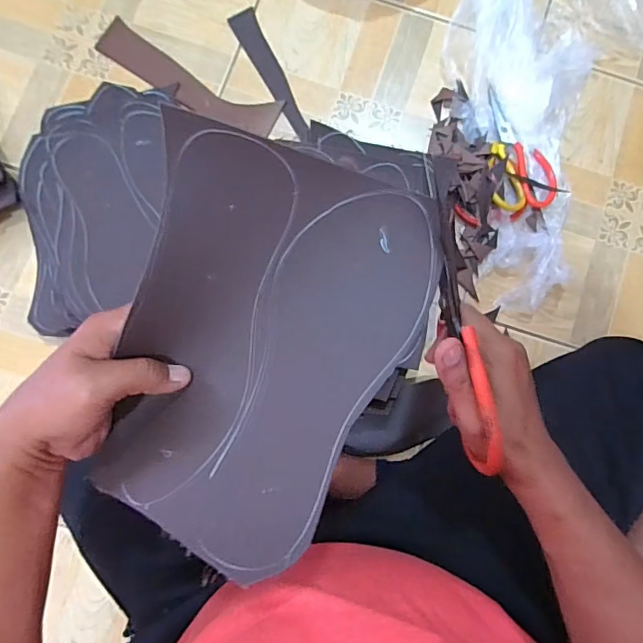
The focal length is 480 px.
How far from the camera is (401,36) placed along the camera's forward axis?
2.239ft

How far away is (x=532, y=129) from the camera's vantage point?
0.635 metres

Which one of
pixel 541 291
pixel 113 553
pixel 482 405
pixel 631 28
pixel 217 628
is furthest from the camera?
pixel 631 28

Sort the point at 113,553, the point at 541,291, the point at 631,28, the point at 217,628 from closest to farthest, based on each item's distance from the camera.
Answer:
the point at 217,628 → the point at 113,553 → the point at 541,291 → the point at 631,28

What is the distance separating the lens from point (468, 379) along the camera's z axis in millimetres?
293

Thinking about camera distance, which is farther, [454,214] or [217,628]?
[454,214]

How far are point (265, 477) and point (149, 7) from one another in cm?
70.8

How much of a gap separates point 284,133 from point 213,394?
455 mm

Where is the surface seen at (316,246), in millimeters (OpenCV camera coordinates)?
(-1, -48, 313)

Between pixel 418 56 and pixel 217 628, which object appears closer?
pixel 217 628

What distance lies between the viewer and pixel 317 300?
0.319 m

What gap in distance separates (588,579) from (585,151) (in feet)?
1.862

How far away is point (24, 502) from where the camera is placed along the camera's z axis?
32.3 cm

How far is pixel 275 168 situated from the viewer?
296mm

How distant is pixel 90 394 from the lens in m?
0.301

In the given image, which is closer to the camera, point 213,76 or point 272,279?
point 272,279

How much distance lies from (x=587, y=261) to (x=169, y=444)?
1.864ft

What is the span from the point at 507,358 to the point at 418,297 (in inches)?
3.07

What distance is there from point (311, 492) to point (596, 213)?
1.885ft

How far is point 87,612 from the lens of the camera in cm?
60.5

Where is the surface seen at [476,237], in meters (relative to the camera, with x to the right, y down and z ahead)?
(0.208, -0.111, 0.618)

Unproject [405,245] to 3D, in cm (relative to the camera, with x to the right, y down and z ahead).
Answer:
(5.5, -4.9, 30.2)

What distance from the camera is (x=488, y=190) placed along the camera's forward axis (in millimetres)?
604
